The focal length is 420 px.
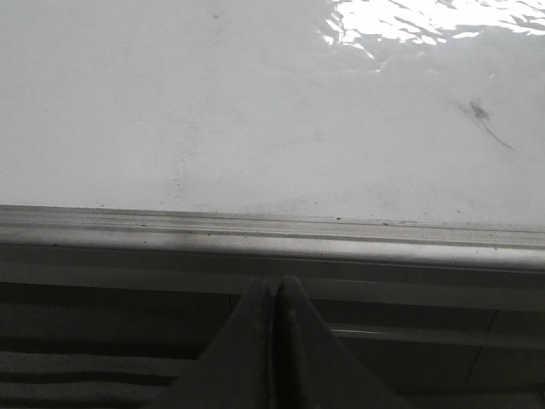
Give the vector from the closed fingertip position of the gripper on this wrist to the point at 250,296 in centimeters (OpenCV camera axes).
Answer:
(-0.5, -0.8, -1.8)

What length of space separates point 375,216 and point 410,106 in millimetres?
58

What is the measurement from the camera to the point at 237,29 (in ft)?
0.727

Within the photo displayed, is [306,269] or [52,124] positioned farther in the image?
[52,124]

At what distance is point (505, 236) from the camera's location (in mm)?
200

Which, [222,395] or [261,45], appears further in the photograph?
[261,45]

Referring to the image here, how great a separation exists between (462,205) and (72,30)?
0.221m

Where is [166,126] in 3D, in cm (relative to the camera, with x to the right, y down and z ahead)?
(-5.5, -3.2, 21.9)

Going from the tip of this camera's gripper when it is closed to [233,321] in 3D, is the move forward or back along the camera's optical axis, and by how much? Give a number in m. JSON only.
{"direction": "back", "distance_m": 0.030}

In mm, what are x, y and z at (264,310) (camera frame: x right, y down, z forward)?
(-2, 27, 92)

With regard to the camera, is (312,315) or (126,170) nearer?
(312,315)

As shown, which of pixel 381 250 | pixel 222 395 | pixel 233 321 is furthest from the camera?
pixel 381 250

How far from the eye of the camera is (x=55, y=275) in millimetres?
224

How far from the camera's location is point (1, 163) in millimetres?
223

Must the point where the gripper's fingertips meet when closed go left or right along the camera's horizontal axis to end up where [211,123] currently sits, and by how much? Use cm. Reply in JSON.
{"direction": "left", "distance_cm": 3.1}

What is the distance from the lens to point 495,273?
19.6cm

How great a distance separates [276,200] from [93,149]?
0.326 ft

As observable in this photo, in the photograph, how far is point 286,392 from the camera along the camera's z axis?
81 millimetres

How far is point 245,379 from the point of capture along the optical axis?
0.222 ft

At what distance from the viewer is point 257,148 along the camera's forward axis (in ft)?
0.701

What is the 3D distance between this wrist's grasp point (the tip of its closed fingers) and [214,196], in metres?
0.105

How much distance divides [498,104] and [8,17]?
0.861 feet

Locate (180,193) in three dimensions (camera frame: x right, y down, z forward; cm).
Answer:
(-4.7, 0.3, 21.4)

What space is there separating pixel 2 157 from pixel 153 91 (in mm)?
87

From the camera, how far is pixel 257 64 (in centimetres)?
21.9

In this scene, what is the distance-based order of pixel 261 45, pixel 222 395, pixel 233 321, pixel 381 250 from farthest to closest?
1. pixel 261 45
2. pixel 381 250
3. pixel 233 321
4. pixel 222 395

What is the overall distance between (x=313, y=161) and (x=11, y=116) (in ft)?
0.533
